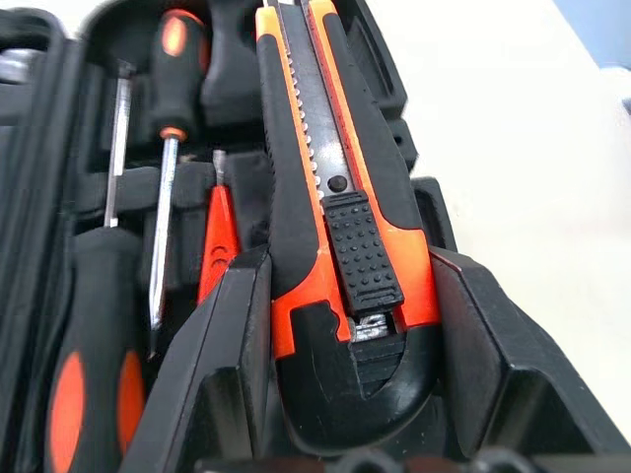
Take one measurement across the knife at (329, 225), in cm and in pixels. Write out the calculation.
Real size ≈ 3.5 cm
Edge pixels: (270, 229), (421, 221)
Apparent size = √((421 - 270)² + (229 - 221)²) = 151 px
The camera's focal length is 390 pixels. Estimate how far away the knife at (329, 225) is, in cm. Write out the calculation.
Distance = focal length × real size / apparent size = 390 × 3.5 / 151 = 9.0 cm
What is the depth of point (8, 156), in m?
0.156
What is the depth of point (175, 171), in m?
0.152
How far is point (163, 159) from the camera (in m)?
0.157
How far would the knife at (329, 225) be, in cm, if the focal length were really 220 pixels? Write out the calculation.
Distance = focal length × real size / apparent size = 220 × 3.5 / 151 = 5.1 cm
